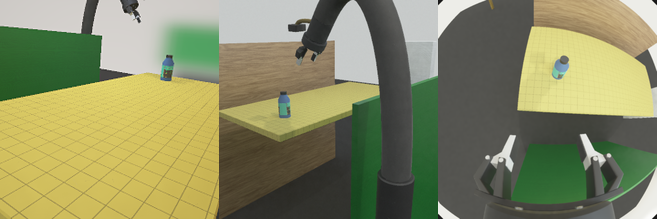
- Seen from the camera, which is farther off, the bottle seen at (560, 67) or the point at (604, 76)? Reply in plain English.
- Probably the point at (604, 76).
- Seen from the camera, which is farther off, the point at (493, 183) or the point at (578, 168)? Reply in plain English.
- Probably the point at (493, 183).
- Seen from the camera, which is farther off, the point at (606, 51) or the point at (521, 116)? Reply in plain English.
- Probably the point at (521, 116).
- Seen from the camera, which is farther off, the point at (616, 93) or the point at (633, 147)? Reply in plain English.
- Probably the point at (633, 147).
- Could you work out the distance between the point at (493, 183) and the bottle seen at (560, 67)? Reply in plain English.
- It comes to 167.5 cm.
